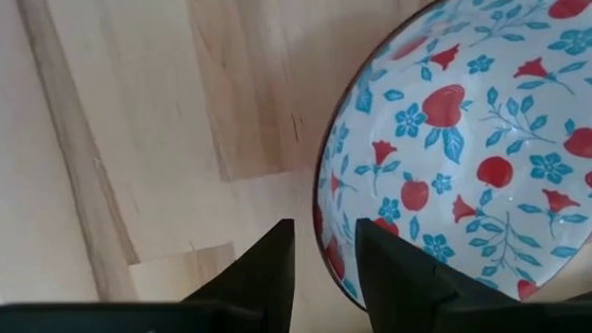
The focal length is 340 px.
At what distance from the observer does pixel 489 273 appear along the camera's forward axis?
149 mm

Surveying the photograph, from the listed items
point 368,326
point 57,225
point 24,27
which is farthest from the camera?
point 368,326

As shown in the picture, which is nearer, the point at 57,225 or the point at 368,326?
the point at 57,225

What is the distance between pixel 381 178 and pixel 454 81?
5.1cm

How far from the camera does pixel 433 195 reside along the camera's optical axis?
15.8 centimetres

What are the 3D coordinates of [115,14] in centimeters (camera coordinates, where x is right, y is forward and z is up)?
(-6.1, 11.7, 5.2)

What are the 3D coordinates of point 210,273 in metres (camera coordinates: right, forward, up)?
(-0.039, 0.155, -0.049)

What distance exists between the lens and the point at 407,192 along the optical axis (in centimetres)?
15.4

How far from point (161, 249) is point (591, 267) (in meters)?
0.271

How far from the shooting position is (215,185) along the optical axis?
14.3 cm

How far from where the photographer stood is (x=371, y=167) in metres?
0.146

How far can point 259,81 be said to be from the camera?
0.136m

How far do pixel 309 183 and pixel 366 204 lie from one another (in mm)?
27

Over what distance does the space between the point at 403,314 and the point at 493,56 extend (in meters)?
0.116

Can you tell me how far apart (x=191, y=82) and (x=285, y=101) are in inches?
1.46

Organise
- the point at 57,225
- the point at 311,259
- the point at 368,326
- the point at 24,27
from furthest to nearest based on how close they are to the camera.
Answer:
the point at 368,326, the point at 311,259, the point at 57,225, the point at 24,27

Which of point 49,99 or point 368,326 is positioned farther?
point 368,326

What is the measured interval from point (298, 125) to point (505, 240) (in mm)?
106

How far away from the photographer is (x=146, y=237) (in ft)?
0.468

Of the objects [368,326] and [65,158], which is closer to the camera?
[65,158]

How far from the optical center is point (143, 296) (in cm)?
15.0

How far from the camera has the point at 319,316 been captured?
0.179 meters

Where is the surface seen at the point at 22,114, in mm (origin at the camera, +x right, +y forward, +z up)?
(-95, 119, 18)
